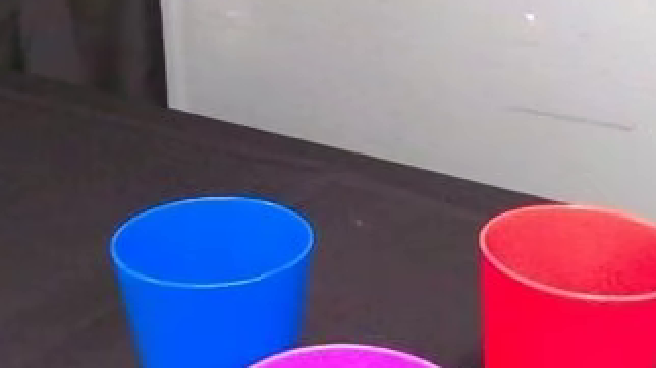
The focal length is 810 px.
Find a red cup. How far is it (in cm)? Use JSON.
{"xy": [553, 354], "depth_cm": 23.5}
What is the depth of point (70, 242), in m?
0.431
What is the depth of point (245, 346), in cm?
24.1
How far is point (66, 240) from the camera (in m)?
0.434
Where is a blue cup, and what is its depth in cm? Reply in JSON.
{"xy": [208, 265], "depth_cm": 29.0}
